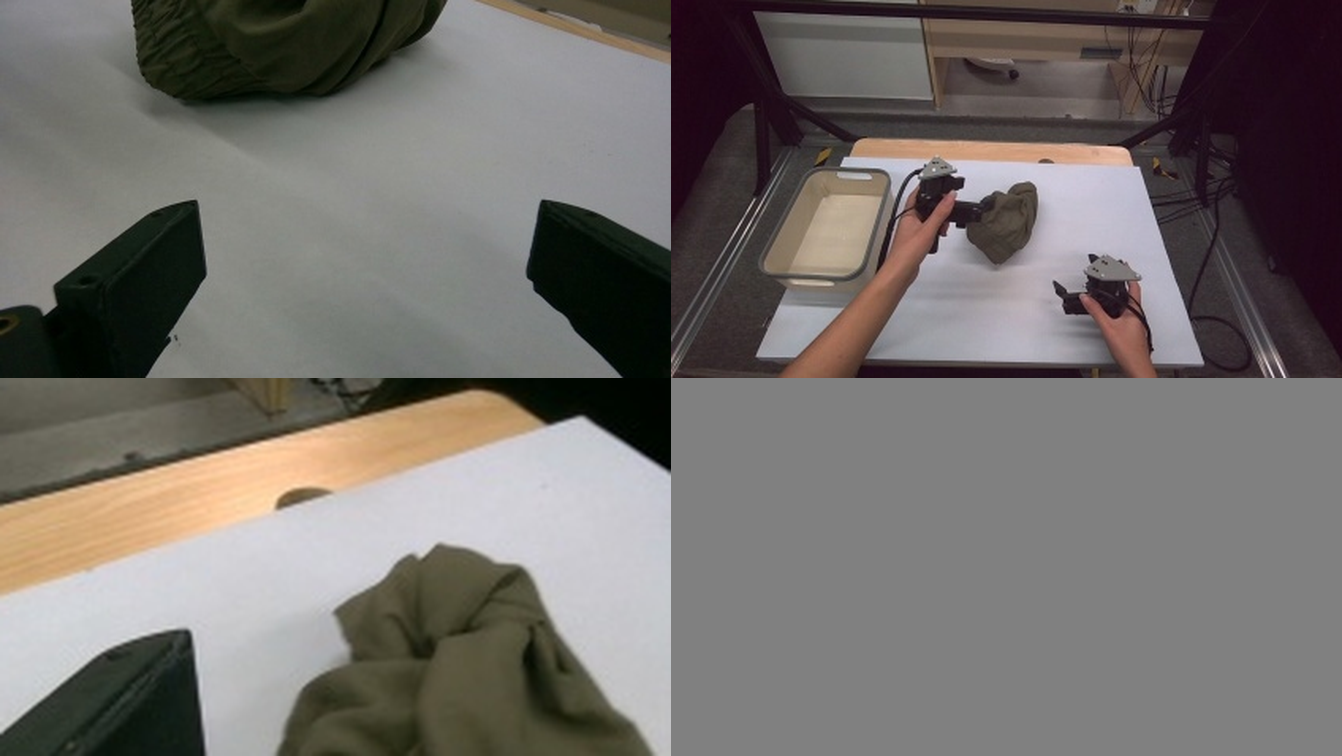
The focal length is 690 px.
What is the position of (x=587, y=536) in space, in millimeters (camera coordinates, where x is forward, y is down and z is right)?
(427, -20, 163)

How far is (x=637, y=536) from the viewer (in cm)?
43.3

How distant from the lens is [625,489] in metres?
0.478

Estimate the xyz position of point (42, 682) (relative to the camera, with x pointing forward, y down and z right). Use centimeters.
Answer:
(30.3, 4.9, -12.2)

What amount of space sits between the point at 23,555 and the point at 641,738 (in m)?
0.328

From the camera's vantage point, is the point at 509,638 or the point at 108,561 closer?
the point at 509,638

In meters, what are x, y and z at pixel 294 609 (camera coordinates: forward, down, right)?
(0.351, 0.022, -0.019)

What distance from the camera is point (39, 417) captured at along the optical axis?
5.339 feet

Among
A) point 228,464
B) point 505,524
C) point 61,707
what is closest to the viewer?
point 61,707

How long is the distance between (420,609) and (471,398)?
413mm

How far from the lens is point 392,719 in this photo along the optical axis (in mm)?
180

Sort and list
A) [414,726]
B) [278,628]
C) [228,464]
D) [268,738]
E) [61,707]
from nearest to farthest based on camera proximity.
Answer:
[61,707], [414,726], [268,738], [278,628], [228,464]

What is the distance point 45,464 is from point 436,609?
142.5cm

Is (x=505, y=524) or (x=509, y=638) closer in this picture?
(x=509, y=638)

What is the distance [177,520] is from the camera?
42.8cm

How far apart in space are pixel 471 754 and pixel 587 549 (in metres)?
0.299

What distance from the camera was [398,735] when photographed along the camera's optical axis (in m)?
0.176

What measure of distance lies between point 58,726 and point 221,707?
23.2 cm

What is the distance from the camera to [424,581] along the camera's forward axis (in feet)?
0.789

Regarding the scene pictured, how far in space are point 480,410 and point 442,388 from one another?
3.237 ft

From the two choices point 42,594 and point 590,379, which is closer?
point 42,594

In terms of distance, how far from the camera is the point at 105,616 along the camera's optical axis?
13.18 inches

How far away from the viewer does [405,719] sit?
0.180 m
